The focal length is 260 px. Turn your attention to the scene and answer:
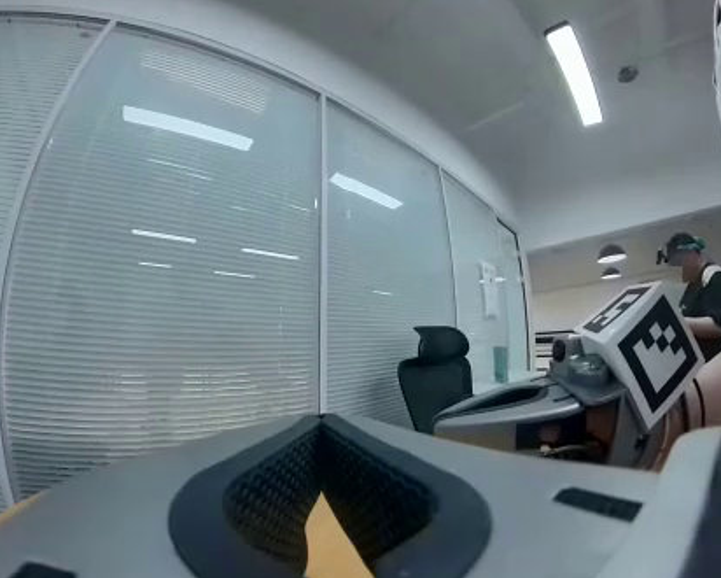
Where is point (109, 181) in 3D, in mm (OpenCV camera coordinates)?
(-761, -341, 560)

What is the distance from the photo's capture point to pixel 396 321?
131.8cm

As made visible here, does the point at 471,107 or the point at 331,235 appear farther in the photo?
the point at 471,107

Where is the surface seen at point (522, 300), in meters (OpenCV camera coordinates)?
(1.980, 0.138, 3.044)

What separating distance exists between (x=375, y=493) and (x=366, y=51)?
2396 mm

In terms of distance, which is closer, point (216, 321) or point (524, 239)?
point (216, 321)

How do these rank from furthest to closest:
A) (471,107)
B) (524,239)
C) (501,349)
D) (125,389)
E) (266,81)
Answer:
(524,239) → (471,107) → (501,349) → (266,81) → (125,389)

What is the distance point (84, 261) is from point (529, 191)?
4418 millimetres

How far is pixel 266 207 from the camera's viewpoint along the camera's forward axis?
93.0 cm

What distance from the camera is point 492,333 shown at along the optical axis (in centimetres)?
216.9

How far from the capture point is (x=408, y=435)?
8.6cm

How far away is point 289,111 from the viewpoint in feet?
3.48

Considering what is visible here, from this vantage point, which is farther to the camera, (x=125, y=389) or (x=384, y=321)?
(x=384, y=321)

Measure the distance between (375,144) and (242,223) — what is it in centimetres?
99.0

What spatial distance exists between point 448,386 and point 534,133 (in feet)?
10.77

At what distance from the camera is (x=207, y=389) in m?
0.71

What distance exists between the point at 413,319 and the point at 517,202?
313.5 cm

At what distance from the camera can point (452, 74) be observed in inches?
85.64

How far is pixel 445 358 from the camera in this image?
1183mm

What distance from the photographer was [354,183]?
4.130 ft

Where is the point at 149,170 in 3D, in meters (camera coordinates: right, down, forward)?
(-0.674, -0.393, 0.649)

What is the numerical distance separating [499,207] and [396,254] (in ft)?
7.14

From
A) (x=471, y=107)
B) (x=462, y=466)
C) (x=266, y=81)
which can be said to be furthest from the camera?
(x=471, y=107)
